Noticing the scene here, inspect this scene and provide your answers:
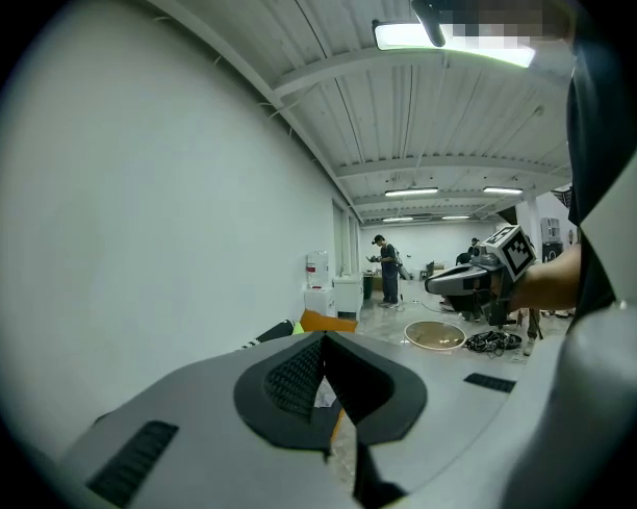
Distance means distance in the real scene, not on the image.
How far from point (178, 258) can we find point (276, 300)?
923 mm

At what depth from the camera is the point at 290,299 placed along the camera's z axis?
1.65 meters

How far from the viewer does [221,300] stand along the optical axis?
88.7 cm

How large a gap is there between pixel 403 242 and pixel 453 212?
2.12 metres

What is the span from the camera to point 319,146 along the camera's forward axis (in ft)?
7.10

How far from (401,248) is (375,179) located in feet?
9.05

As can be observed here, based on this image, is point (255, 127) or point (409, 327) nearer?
point (255, 127)

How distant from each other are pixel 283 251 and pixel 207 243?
2.675 feet

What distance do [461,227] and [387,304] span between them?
161.45 inches

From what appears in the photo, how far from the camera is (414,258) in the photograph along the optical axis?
16.416ft

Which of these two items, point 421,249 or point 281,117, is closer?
point 281,117

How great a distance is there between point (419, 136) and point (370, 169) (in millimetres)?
1132

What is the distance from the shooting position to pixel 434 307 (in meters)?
3.12

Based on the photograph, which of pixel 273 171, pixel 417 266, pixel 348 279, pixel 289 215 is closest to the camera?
pixel 273 171

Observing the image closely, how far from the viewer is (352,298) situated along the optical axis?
2998 mm

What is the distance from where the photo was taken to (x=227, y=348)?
2.836 ft

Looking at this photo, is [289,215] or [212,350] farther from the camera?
[289,215]

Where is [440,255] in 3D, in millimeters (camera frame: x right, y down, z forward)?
(4294, 42, 4698)

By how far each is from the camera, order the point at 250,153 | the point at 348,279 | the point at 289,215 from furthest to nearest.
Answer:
the point at 348,279
the point at 289,215
the point at 250,153

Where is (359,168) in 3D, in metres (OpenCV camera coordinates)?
(0.843, -1.780, 2.929)

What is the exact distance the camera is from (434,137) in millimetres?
1866

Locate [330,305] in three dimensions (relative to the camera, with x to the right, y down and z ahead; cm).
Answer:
(15.3, 65.7, 195.9)

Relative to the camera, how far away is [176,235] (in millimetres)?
651
